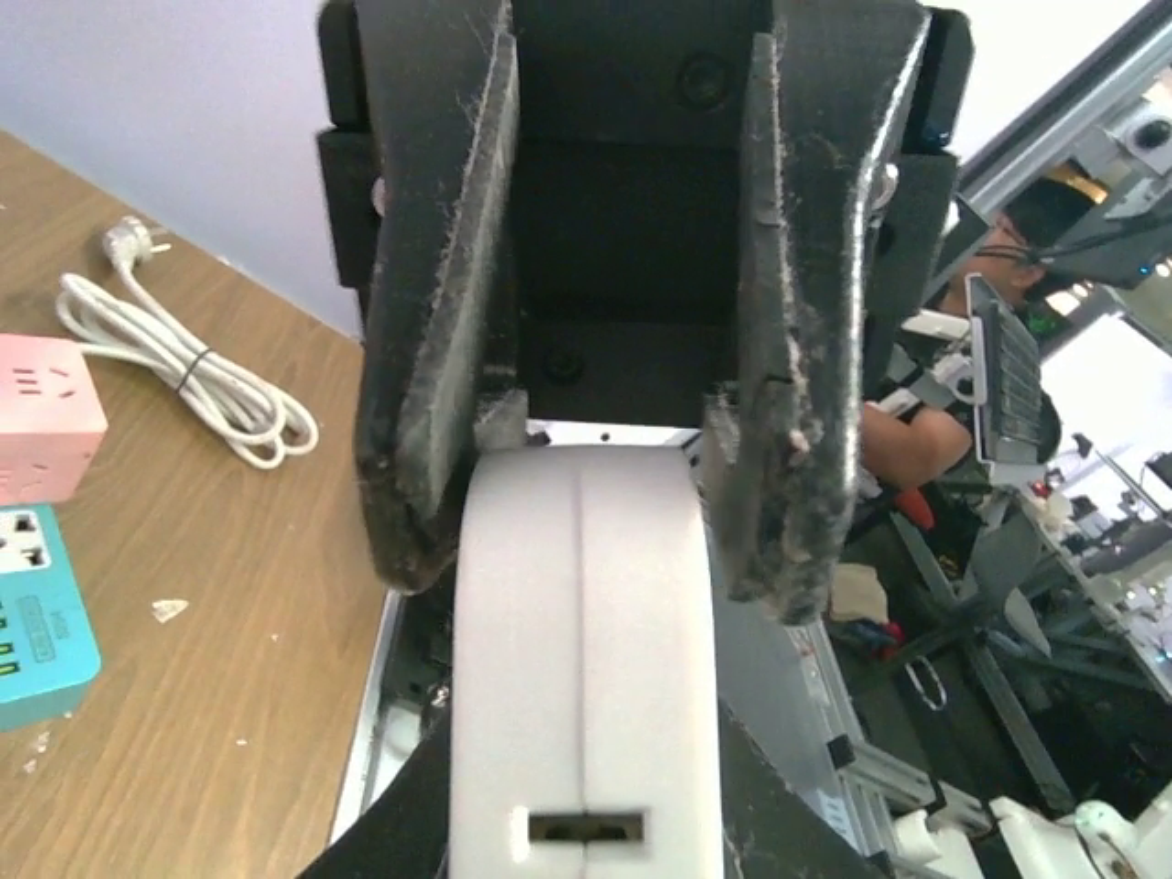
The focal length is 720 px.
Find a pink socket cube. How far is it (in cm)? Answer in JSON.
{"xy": [46, 412], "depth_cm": 32.3}
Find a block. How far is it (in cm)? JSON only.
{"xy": [583, 623], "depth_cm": 6.3}
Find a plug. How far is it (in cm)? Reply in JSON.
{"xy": [132, 238], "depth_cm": 52.4}
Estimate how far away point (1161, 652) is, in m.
3.011
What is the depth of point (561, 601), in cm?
6.3
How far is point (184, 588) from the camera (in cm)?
40.8
